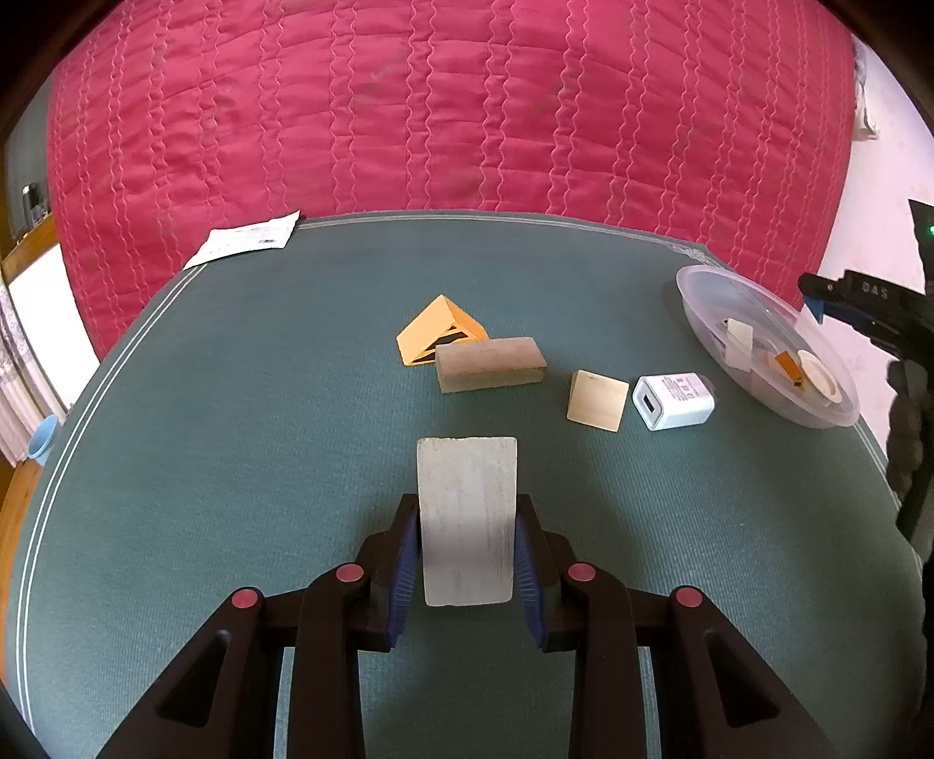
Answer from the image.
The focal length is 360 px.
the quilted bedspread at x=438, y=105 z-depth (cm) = 33.5
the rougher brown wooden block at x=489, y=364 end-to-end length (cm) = 6.1
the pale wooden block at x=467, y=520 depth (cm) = 10.3
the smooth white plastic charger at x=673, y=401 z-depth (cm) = 17.3
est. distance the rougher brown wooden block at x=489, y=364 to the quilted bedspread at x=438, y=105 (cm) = 39.1
